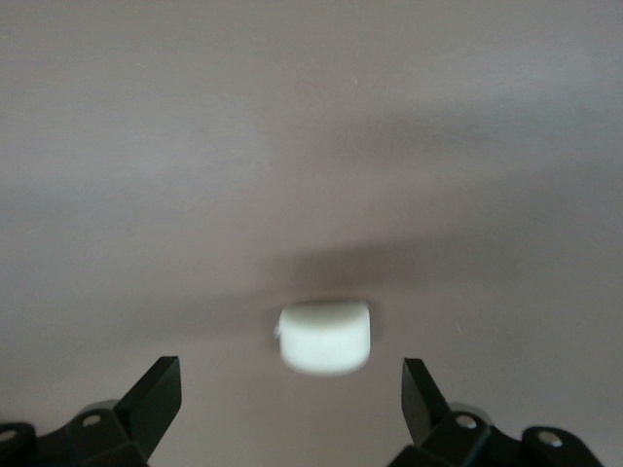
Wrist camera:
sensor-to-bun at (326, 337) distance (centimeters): 23.5
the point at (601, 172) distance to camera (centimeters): 25.2
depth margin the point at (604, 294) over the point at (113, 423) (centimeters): 16.6
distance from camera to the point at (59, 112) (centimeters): 24.6
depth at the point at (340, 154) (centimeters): 25.1
